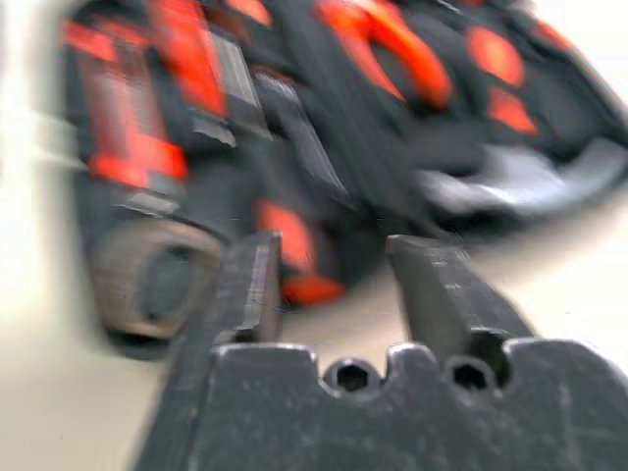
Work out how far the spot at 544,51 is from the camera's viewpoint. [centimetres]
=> Its depth is about 23.3 centimetres.
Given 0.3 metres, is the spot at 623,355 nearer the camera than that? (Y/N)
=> Y
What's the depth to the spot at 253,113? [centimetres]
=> The camera is 21.5 centimetres from the spot at 253,113.
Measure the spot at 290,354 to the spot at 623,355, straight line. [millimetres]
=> That's roughly 196 millimetres.
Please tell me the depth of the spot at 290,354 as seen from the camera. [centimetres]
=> The spot at 290,354 sits about 6.1 centimetres away.
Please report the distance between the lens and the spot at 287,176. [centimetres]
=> Its depth is about 19.5 centimetres.
